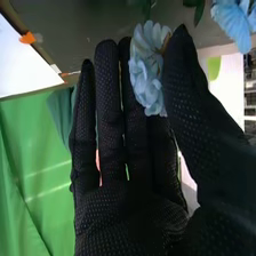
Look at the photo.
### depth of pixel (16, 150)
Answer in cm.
Pixel (16, 150) sits about 106.1 cm away.

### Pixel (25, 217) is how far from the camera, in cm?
I'd estimate 110.6 cm.

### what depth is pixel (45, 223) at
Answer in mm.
Around 1163 mm.

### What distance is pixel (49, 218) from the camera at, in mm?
About 1175 mm.

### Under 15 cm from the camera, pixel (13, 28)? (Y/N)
Y

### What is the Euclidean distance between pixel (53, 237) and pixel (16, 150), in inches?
Approximately 21.1 in.

